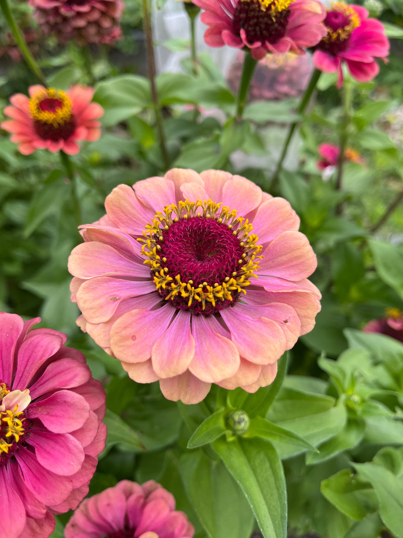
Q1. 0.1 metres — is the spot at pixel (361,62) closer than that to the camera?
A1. No.

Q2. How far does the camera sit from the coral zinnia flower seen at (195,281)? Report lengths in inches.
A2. It's roughly 5.4 inches from the lens.

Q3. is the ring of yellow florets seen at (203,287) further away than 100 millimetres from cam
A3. Yes.

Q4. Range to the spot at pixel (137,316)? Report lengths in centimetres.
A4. Depth: 13.0 centimetres.

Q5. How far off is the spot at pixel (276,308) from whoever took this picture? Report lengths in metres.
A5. I'd say 0.134 metres.

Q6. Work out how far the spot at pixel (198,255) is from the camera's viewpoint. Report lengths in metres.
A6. Around 0.147 metres.

